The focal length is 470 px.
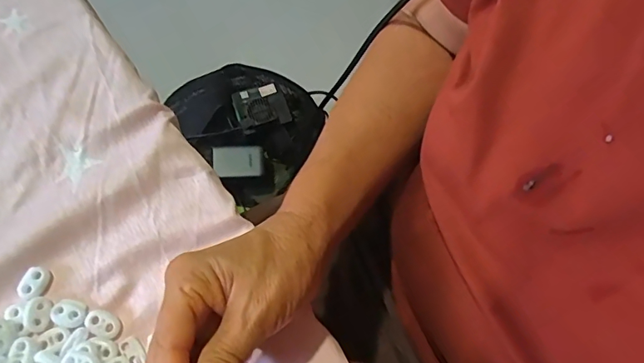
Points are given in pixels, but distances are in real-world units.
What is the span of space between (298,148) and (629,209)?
0.548 m

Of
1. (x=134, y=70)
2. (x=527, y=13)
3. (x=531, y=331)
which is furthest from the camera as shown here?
(x=134, y=70)

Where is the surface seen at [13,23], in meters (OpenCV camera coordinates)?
(-0.251, -0.128, 0.371)

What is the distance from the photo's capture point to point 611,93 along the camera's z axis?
201mm

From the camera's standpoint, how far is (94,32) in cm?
37.6

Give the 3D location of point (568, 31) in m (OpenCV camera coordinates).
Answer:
(0.111, -0.068, 0.219)

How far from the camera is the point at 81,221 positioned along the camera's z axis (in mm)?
317

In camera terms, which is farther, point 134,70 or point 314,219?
point 134,70

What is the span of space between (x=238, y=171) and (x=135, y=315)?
14.74 inches

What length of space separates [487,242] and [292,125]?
0.473 m

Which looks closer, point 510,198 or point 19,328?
point 510,198

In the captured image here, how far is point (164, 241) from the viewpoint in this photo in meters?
0.321

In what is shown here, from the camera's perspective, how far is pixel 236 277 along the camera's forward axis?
0.831 ft

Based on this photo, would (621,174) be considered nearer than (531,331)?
Yes

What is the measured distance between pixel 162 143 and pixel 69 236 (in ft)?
0.299

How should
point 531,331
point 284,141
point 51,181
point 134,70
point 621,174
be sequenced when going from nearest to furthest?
1. point 621,174
2. point 531,331
3. point 51,181
4. point 134,70
5. point 284,141

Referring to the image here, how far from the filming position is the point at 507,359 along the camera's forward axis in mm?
278

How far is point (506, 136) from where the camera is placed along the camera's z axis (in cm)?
24.8

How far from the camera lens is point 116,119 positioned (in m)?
0.349

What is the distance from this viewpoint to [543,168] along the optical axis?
0.235m

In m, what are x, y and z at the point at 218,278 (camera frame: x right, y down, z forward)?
(-0.057, 0.053, 0.255)

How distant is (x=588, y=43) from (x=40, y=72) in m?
0.367
